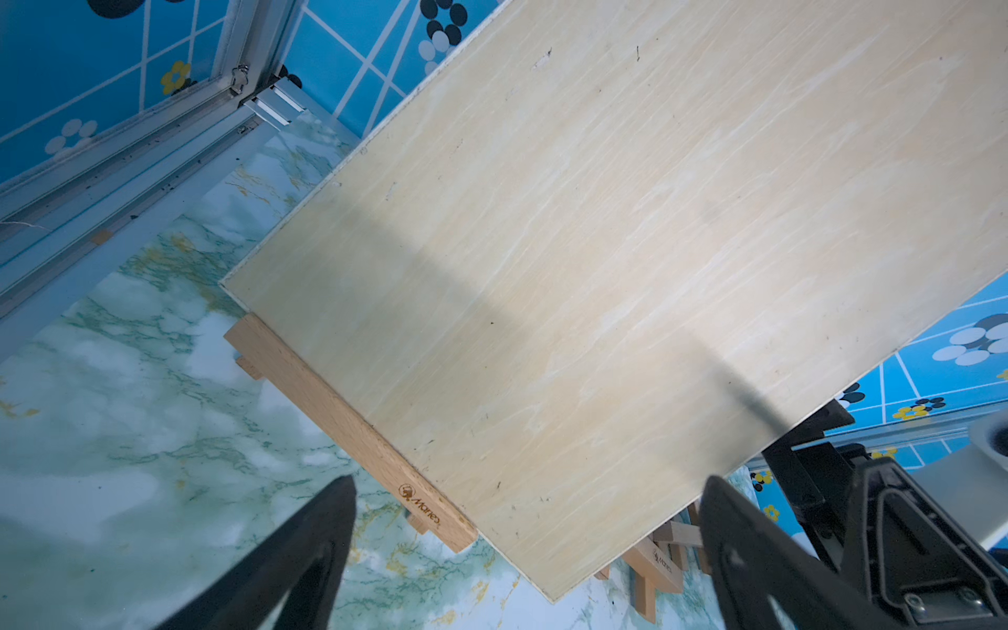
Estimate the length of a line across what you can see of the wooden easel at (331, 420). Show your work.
Actual size ≈ 19.3 cm
Edges: (233, 326), (465, 548)
Size in pixels = √((465 − 233)² + (548 − 326)²) = 321 px
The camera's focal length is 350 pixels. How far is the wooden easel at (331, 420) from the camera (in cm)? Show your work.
Distance = focal length × actual size ÷ size in pixels = 350 × 19.3 ÷ 321 = 21.0 cm
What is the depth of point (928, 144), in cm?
17.0
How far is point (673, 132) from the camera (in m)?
0.171
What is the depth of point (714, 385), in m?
0.200
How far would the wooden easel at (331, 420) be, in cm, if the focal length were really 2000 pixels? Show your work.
Distance = focal length × actual size ÷ size in pixels = 2000 × 19.3 ÷ 321 = 120.2 cm
